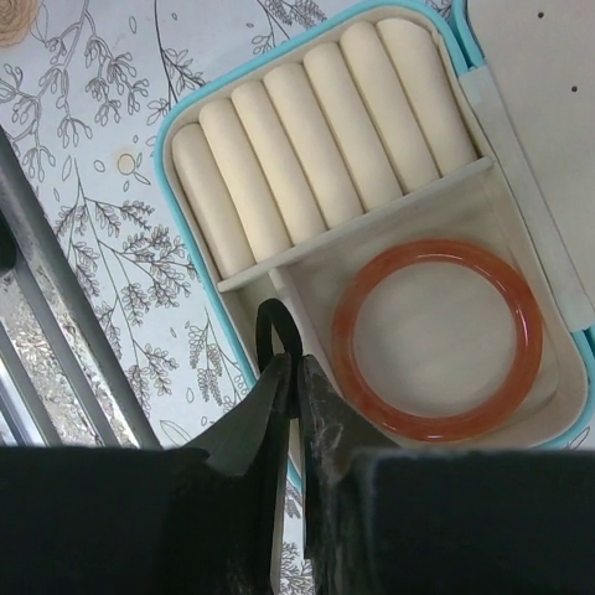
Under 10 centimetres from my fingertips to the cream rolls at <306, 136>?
Yes.
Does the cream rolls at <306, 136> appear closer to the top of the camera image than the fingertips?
Yes.
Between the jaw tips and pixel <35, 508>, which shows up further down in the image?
Pixel <35, 508>.
